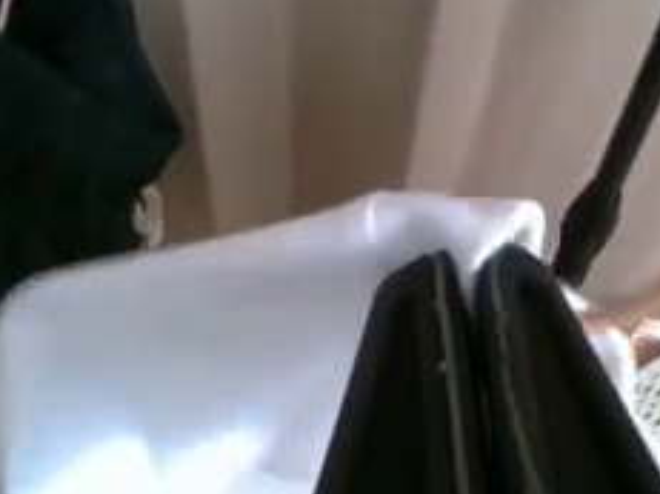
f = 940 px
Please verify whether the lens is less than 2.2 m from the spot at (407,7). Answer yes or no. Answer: Yes.
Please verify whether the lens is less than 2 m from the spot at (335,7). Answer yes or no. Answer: Yes.
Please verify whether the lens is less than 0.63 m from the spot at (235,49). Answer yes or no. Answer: No.
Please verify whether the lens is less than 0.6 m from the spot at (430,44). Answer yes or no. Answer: No.
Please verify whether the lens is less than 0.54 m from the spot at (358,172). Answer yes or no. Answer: No.
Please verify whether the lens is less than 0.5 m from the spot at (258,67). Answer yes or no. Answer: No.
